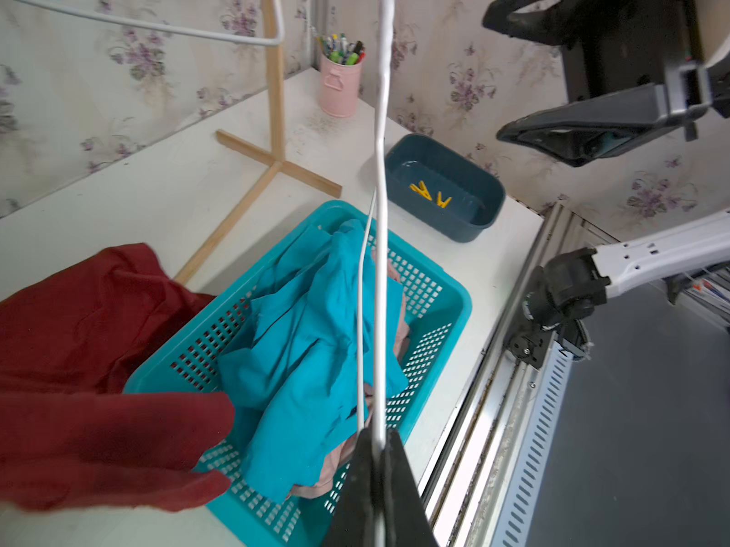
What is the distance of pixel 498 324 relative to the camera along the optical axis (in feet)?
1.811

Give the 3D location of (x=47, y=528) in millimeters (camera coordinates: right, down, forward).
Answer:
(-324, 244, 335)

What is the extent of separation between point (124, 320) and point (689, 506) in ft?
2.781

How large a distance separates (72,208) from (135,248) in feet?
0.478

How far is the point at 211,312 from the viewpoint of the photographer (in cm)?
36.3

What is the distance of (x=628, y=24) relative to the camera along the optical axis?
171 mm

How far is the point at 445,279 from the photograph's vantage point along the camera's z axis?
1.441 ft

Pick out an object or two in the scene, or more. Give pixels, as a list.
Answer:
- yellow clothespins (443, 203)
- dark blue bin (473, 222)

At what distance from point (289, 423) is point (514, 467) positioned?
33.6cm

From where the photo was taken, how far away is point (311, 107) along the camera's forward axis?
74.5 cm

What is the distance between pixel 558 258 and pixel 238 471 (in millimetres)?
501

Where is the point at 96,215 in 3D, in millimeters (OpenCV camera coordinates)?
(-429, -88, 515)

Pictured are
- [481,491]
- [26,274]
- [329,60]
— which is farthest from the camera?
[329,60]

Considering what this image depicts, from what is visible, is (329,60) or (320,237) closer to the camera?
(320,237)

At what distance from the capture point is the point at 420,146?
0.670m

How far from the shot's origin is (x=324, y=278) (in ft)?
1.052

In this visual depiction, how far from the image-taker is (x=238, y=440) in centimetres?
36.2

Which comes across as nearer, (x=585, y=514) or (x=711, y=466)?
(x=585, y=514)
